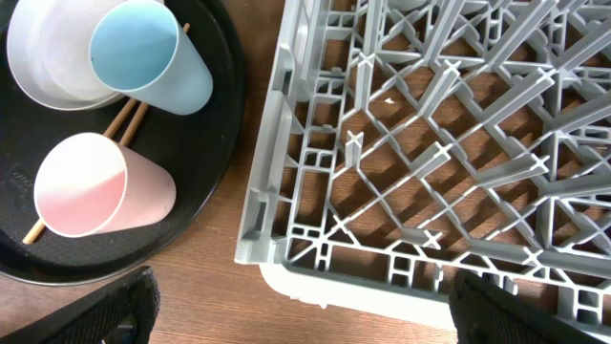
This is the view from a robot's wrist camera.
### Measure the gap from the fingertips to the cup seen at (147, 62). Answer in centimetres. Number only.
27.3

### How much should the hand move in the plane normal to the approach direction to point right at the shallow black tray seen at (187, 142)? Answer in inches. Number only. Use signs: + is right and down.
-4.6, 1.3

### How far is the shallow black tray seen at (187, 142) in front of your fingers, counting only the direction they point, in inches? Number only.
8.7

